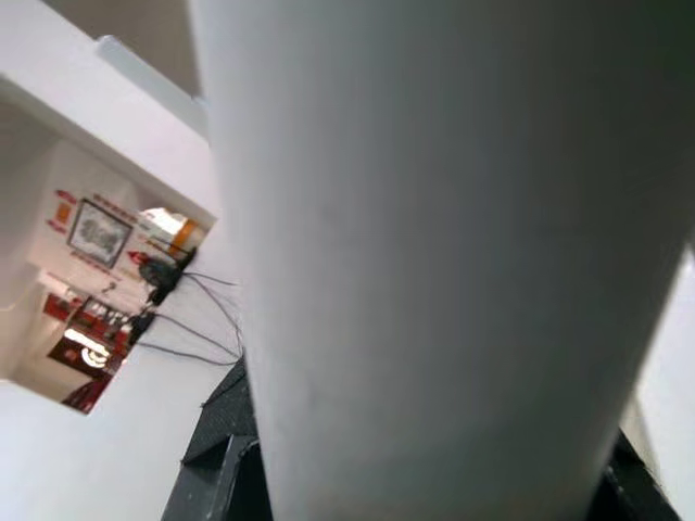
How far away from the viewer does point (379, 366) sit?
A: 1 inch
B: 2 inches
B
How far is point (328, 381) from where the picture was taken? Report lengths in inches. Roughly is fine.
2 inches
Range to point (593, 255)? Report lengths in inches. Roughly is fine.
2 inches
Work out whether point (508, 98) or point (275, 398) is the more distant one.
A: point (275, 398)
B: point (508, 98)
A
Quick one: depth of point (457, 503)?
A: 2 inches
B: 7 inches
C: 1 inch
D: 4 inches
A
